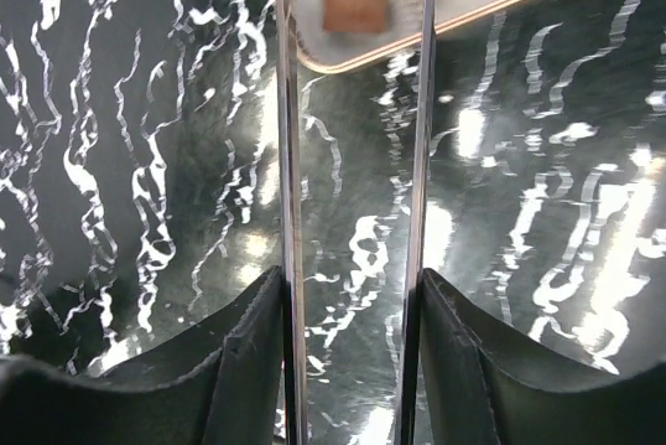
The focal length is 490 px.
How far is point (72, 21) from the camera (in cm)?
32.2
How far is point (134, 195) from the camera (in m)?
0.352
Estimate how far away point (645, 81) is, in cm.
28.2
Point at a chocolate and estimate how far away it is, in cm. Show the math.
Pixel: (349, 13)
Edge pixels: (323, 13), (386, 13)
Size in pixels = 386 - 323 = 63 px
True size ≈ 3.7 cm
Distance = focal length · true size / size in pixels = 490 · 3.7 / 63 = 28.8 cm
